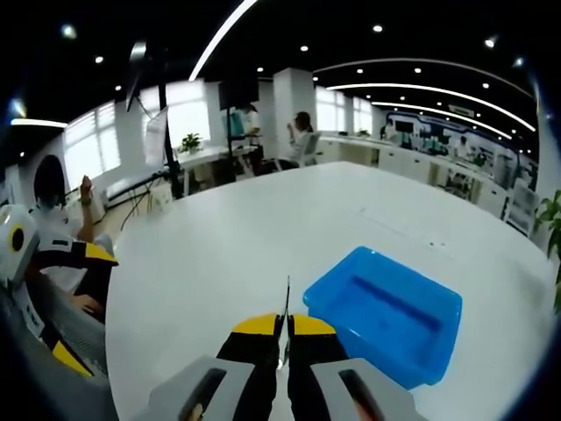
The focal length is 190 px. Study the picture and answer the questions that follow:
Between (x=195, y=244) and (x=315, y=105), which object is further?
(x=315, y=105)

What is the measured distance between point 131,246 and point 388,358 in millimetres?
524

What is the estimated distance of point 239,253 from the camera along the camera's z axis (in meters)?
0.320

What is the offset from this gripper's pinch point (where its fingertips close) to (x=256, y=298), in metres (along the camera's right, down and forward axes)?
(-0.039, 0.037, 0.109)

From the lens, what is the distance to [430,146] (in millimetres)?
3438

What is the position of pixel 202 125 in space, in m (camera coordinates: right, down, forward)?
(-1.958, -2.421, 3.759)

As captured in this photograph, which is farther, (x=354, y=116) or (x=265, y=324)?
(x=354, y=116)

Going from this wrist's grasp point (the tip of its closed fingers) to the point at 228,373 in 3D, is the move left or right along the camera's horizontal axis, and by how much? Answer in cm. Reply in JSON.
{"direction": "left", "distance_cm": 2.3}

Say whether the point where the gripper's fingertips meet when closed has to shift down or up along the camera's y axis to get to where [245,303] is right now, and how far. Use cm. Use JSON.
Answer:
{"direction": "down", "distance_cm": 4.2}

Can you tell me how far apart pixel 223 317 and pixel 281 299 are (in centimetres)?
8.0

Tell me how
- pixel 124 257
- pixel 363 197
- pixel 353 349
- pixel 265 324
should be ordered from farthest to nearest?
1. pixel 363 197
2. pixel 124 257
3. pixel 353 349
4. pixel 265 324

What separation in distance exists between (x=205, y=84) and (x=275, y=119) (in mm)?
2059

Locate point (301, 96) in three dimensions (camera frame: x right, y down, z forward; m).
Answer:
(0.454, -2.974, 3.549)

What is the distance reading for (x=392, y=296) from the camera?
0.673ft

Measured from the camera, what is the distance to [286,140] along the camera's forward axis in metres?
4.108

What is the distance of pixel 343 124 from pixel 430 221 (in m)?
5.904

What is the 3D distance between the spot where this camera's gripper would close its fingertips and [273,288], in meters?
0.127

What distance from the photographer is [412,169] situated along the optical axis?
194.0cm

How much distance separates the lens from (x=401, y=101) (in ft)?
12.856

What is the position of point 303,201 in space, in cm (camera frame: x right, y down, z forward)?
(5.9, -6.6, 51.2)

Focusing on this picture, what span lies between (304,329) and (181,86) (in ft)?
16.611

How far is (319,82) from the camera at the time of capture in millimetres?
4267

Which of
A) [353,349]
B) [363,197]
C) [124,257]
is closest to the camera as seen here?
[353,349]

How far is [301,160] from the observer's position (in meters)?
2.069

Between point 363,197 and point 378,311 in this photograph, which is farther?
point 363,197

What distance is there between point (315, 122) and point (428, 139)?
3.170 meters

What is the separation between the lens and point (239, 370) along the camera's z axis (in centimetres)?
5.0
